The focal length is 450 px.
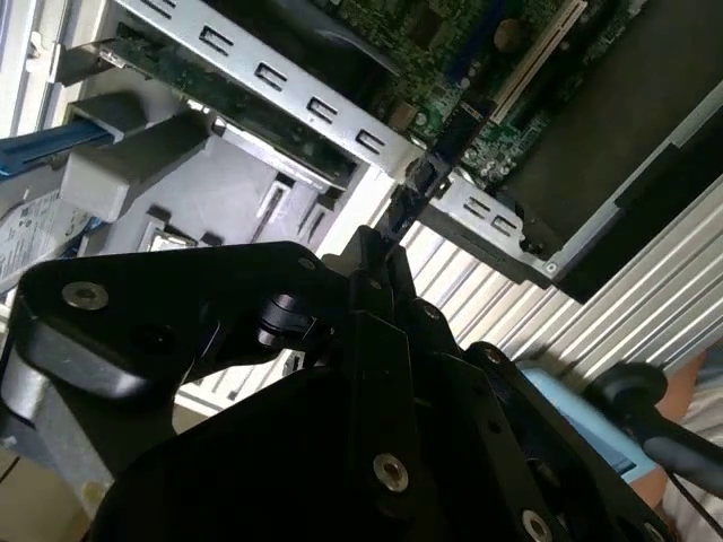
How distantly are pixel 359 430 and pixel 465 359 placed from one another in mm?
52

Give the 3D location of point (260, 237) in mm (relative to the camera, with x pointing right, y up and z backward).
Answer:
(-84, 27, -375)

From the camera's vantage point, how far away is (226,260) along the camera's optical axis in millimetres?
97

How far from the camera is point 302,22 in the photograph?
17.1 centimetres

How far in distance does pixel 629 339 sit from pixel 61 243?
503 mm

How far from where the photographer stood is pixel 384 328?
0.310 ft

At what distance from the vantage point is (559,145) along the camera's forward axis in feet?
0.98

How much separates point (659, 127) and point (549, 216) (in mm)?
69

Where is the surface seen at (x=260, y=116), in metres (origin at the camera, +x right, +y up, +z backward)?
(-0.063, 0.097, -0.282)

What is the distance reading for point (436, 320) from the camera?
0.12 m

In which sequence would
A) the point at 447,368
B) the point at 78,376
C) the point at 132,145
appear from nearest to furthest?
the point at 78,376 → the point at 447,368 → the point at 132,145

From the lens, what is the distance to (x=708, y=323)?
430 millimetres

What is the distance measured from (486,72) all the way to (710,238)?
9.99 inches

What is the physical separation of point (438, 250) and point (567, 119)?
0.464 ft

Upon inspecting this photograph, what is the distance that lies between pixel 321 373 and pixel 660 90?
248mm

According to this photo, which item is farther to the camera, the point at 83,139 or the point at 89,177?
the point at 83,139

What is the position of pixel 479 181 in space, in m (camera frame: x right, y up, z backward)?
(0.090, 0.067, -0.336)

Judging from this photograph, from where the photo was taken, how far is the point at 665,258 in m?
0.39

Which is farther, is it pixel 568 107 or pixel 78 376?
pixel 568 107

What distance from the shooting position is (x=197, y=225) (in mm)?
371

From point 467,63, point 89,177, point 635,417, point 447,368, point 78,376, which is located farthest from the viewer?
point 635,417

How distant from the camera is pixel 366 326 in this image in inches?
3.64

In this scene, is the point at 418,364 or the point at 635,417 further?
the point at 635,417
